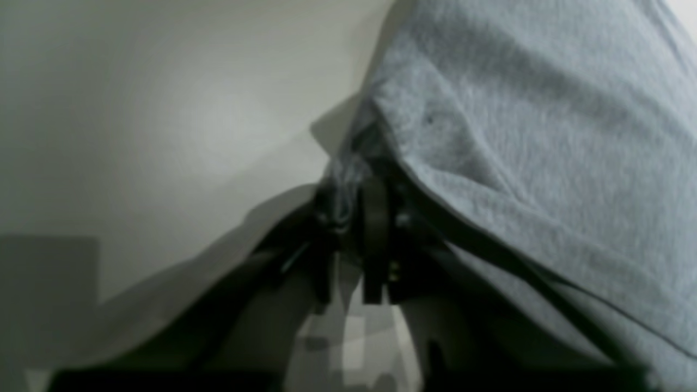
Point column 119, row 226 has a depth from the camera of 97 mm.
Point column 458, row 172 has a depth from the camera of 135 mm.
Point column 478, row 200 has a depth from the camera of 134 mm.
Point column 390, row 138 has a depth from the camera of 121 mm.
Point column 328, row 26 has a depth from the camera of 132 mm.
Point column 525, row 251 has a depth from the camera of 139 mm.
